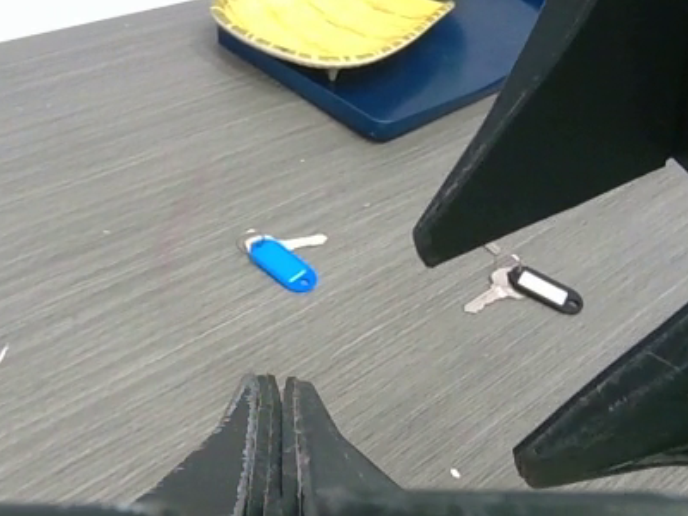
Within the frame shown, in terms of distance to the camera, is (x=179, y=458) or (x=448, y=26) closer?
(x=179, y=458)

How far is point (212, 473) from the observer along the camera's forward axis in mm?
89

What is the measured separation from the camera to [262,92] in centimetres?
56.2

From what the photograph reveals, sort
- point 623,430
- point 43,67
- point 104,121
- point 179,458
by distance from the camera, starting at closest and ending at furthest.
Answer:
point 623,430
point 179,458
point 104,121
point 43,67

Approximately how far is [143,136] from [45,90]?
3.93 inches

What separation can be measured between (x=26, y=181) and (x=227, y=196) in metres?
0.134

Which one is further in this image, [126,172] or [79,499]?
[126,172]

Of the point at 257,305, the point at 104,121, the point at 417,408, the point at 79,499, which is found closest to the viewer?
the point at 79,499

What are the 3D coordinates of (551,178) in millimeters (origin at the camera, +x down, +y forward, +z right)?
(-21, 191, 56)

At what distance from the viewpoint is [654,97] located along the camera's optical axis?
0.600 feet

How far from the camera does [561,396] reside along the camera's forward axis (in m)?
0.373

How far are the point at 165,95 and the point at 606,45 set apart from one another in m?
0.430

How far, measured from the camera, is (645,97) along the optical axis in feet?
0.597

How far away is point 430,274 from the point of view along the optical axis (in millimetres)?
429

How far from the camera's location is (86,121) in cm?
49.9

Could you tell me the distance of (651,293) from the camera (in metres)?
0.447

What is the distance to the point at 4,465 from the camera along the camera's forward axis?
0.960 feet

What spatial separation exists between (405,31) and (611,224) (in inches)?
9.83

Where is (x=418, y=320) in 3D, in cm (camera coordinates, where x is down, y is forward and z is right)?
(3.7, 39.9, 4.3)

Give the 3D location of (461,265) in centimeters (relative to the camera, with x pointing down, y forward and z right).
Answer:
(0.6, 43.9, 7.5)

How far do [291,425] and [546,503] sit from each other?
8.1 centimetres

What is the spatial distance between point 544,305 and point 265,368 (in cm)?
18.0

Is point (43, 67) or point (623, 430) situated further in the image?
point (43, 67)
